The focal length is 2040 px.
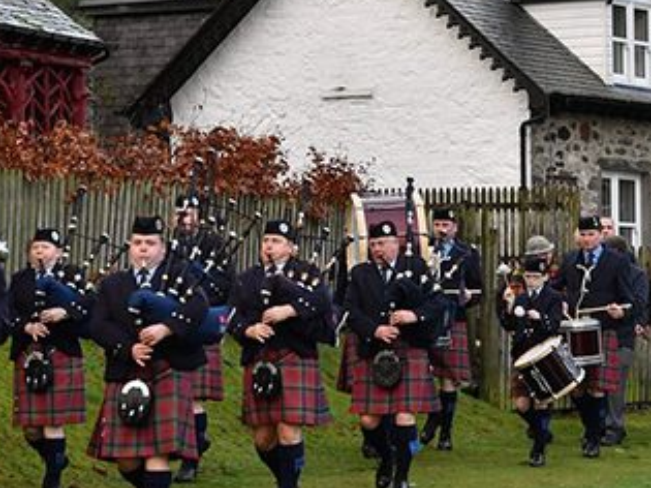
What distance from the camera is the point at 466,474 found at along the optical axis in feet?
52.7

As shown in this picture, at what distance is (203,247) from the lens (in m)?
14.7

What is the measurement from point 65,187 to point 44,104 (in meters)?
11.0

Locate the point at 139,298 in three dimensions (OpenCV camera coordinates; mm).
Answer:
(-1071, 315, 11848)

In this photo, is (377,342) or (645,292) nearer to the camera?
(377,342)

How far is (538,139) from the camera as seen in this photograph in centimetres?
2757

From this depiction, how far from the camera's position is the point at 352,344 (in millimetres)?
15343

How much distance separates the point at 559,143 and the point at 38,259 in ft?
48.2

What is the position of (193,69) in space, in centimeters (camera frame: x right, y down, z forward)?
(-200, -264, 3091)

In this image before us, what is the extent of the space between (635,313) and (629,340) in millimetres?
584

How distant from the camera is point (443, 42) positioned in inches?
1120

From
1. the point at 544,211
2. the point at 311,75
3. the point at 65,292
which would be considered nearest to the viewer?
the point at 65,292

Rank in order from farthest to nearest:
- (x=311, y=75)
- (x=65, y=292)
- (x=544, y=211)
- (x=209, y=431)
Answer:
(x=311, y=75) → (x=544, y=211) → (x=209, y=431) → (x=65, y=292)

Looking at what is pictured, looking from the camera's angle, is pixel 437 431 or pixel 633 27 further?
pixel 633 27

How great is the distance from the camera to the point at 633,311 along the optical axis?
58.9 ft

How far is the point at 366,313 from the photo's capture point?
14.3 meters

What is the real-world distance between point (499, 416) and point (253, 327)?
821 cm

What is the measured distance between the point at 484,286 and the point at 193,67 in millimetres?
10726

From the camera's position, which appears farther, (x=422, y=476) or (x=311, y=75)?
(x=311, y=75)

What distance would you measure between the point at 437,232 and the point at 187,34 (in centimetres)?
1682

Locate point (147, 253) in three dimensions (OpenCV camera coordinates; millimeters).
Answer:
(-1036, 54, 11989)

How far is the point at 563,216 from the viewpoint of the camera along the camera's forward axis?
71.7ft

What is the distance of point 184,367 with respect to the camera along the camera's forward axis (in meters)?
12.0
